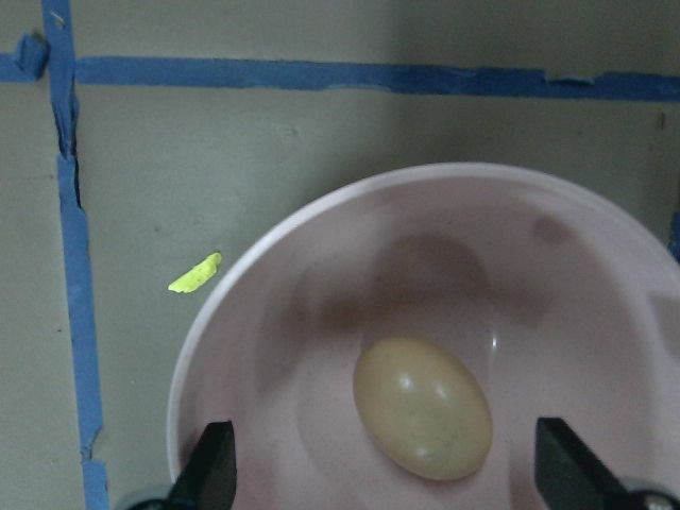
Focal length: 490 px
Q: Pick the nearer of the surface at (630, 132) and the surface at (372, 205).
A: The surface at (372, 205).
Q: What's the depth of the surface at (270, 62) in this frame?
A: Approx. 0.177 m.
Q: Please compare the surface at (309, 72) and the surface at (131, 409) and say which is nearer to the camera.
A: The surface at (309, 72).
